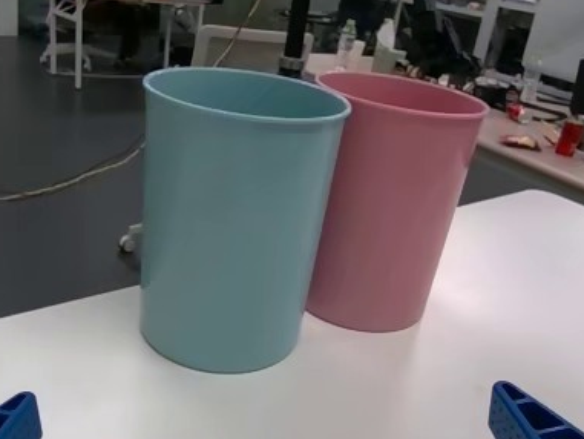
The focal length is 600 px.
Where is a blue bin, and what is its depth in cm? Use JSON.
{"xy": [235, 192], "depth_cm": 43.2}
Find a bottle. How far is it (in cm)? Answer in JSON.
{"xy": [348, 36], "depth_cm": 264.9}
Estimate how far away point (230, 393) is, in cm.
48.5
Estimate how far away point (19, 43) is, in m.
6.65
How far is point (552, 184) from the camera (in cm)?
159.7
